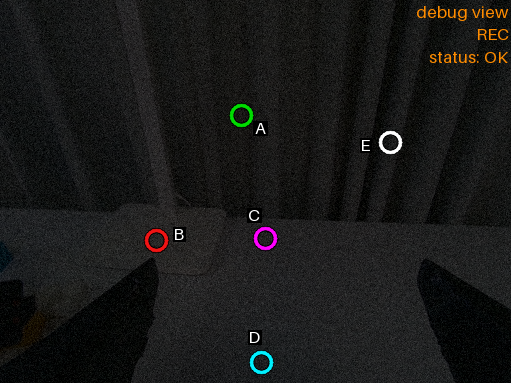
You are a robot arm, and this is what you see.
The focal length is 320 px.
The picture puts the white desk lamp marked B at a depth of five hundred fourteen millimetres.
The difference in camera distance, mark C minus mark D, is one hundred eighty-nine millimetres.
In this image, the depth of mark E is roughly five hundred eleven millimetres.
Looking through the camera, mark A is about five hundred sixty-three millimetres away.
